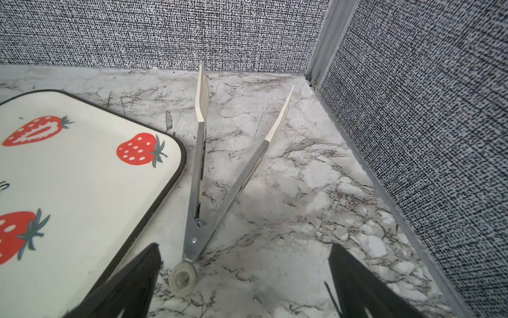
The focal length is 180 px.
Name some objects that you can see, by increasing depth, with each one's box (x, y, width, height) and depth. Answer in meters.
metal kitchen tongs: [170, 65, 124, 231]; 0.168 m
white strawberry tray: [0, 90, 186, 228]; 0.203 m

